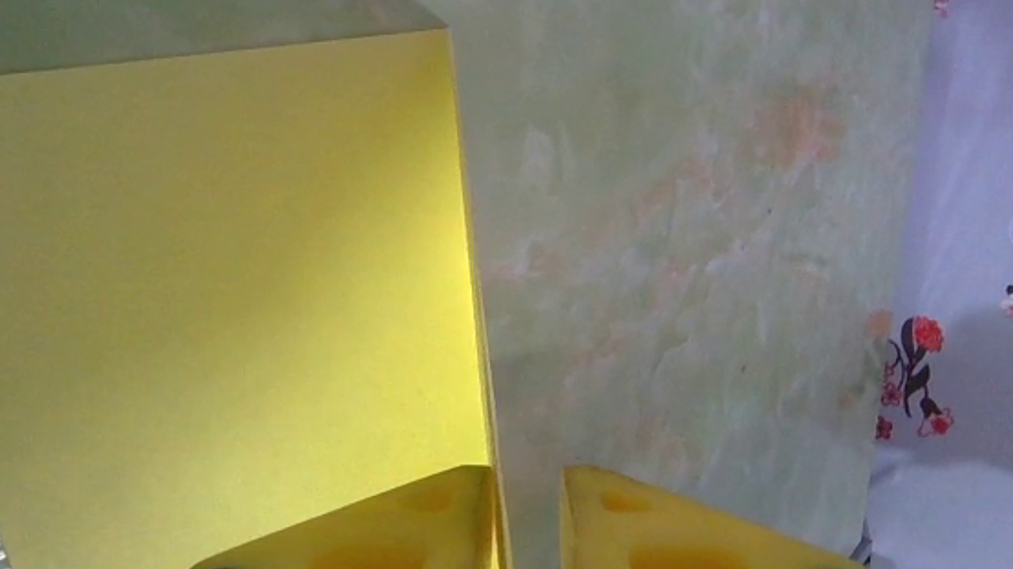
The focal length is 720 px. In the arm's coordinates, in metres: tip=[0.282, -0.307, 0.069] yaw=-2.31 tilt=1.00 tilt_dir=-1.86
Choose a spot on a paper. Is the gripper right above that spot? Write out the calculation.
Paper: pixel (207, 343)
Spot straight below the gripper: (286, 376)
Offset right in the picture ≈ -0.014 m
Offset up in the picture ≈ 0.008 m
Picture right, in the arm's axes = (cos(yaw), sin(yaw)) = (cos(-2.31), sin(-2.31)) = (-0.674, -0.739)
Picture up, in the arm's axes = (-sin(yaw), cos(yaw)) = (0.739, -0.674)
Move = offset right × picture right + offset up × picture up = -0.014 × (-0.674, -0.739) + 0.008 × (0.739, -0.674) = (0.015, 0.005) m
Target = tip + move = (0.282, -0.307) + (0.015, 0.005) = (0.297, -0.302) m
Length of the move = √(0.015² + 0.005²) = 0.016 m
Lined up (within 0.02 m)? 0.016 < 0.02, so yes
